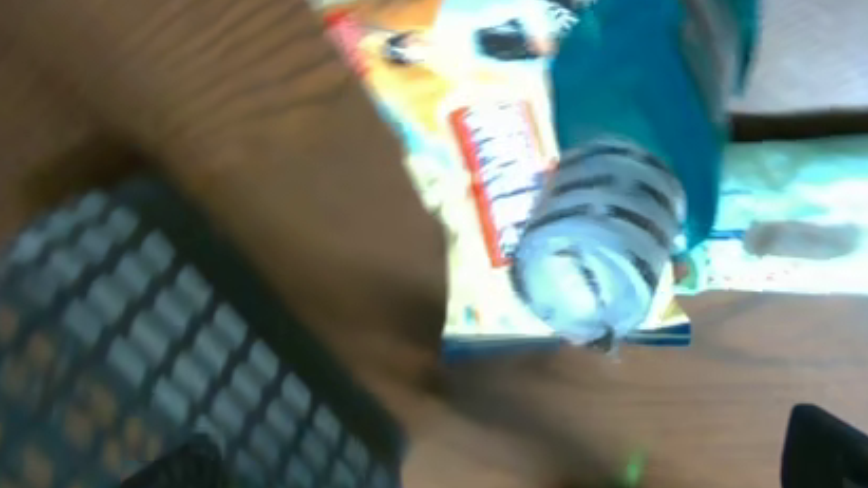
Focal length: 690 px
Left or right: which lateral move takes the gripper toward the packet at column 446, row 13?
Left
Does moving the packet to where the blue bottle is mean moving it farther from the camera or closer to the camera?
Closer
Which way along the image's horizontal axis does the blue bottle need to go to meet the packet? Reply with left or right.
Left
